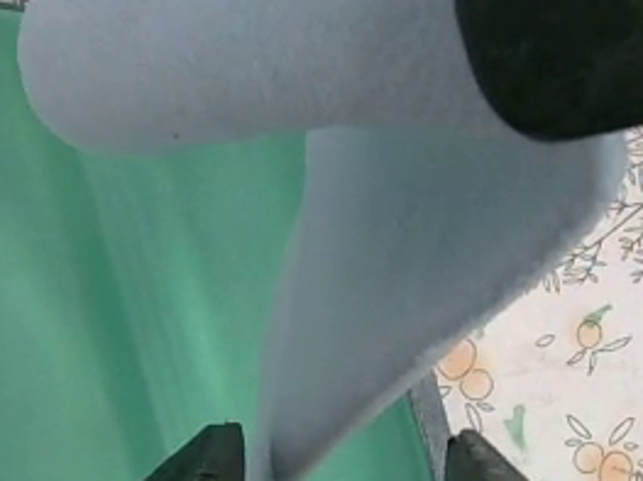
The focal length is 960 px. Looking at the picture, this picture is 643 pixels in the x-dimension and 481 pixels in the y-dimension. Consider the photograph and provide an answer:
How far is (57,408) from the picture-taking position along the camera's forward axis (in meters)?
0.222

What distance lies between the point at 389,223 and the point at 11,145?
0.159 metres

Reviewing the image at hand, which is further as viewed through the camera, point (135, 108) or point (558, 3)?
point (135, 108)

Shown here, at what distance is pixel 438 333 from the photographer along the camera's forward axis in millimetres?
84

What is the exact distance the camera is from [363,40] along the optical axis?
7.2 centimetres

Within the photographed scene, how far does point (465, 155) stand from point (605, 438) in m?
0.220

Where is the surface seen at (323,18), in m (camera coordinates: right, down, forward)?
(0.000, -0.017, 0.074)

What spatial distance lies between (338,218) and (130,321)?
151mm

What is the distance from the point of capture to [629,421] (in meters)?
0.280

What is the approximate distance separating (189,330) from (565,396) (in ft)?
0.367

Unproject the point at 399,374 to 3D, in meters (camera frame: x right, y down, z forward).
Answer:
(0.007, 0.013, 0.089)

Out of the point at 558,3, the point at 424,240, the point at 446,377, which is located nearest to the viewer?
the point at 558,3

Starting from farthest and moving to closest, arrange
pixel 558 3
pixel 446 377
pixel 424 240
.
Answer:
pixel 446 377 → pixel 424 240 → pixel 558 3

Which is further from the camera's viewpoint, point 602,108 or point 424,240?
point 424,240

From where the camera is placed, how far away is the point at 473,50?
0.062m

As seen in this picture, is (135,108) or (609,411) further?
(609,411)

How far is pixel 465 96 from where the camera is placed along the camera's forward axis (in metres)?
0.067

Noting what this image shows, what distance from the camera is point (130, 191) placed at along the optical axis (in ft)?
0.801

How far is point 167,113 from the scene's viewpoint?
0.095m

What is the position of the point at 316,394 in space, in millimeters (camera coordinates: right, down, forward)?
(0, 17, 102)

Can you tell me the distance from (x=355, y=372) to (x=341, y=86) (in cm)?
3.2

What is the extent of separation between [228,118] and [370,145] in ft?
0.046

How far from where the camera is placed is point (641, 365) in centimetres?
28.3
